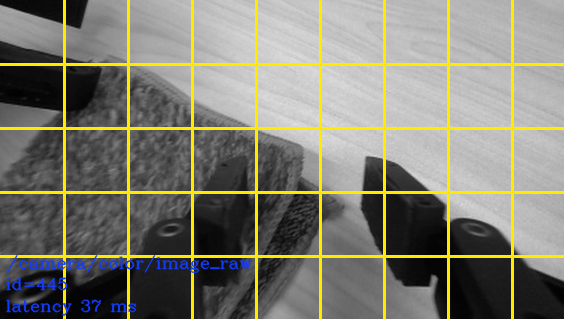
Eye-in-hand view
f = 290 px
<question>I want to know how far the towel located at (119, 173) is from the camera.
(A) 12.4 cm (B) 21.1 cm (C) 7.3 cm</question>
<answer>A</answer>
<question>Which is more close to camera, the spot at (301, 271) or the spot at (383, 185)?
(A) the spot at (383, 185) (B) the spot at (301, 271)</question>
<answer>A</answer>
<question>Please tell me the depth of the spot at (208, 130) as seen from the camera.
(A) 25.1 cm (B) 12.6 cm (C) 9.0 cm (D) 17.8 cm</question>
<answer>B</answer>
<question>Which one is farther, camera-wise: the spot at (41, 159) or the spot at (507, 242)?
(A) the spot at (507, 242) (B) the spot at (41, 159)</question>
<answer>B</answer>
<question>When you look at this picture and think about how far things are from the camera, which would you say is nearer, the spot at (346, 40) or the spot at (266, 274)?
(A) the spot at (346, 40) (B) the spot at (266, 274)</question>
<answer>B</answer>
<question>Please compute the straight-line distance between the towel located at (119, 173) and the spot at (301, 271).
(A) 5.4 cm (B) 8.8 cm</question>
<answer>B</answer>
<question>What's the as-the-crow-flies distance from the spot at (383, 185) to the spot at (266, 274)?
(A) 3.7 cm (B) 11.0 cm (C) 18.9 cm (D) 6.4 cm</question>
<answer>D</answer>
